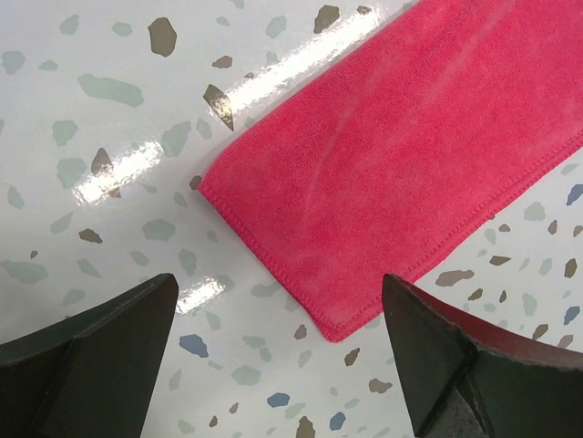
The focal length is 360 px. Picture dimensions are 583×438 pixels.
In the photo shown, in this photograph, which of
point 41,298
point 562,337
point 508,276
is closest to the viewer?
point 41,298

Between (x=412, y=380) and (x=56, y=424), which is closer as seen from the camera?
(x=56, y=424)

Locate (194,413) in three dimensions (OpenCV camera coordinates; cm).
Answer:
(-6.9, 12.9, 23.7)

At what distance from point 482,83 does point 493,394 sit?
0.719 ft

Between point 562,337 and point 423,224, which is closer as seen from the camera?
point 423,224

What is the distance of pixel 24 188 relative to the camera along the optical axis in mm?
187

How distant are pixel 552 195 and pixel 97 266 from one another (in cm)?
31.6

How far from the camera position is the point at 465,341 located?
8.0 centimetres

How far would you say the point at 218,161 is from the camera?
0.669ft

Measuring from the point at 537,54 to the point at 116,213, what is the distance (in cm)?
28.4

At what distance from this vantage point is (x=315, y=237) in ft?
0.741

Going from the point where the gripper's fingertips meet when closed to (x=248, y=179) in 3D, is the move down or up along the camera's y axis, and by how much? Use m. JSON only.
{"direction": "up", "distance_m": 0.049}

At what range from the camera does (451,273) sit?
0.258 metres

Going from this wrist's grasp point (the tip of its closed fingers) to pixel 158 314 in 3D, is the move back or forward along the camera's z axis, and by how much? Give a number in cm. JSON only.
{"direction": "back", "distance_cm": 2.0}

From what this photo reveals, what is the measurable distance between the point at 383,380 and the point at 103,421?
21.9 centimetres

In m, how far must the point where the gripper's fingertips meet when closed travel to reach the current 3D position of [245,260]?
0.078

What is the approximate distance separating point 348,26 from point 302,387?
0.237 metres

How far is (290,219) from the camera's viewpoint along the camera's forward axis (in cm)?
21.9

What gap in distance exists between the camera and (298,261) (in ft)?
0.744

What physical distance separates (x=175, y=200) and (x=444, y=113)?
177 millimetres

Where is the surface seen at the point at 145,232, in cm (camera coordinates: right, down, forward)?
(-8.8, 0.6, 20.6)

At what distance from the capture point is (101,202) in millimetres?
197

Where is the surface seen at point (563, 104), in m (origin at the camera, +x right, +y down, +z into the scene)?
(0.184, -0.081, 0.243)

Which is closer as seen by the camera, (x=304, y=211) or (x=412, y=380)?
(x=412, y=380)

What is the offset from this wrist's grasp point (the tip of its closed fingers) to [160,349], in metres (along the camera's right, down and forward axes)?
(-0.042, 0.022, -0.018)

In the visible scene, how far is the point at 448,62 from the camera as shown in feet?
0.720

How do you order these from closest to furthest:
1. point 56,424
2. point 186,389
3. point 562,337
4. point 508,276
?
point 56,424, point 186,389, point 508,276, point 562,337
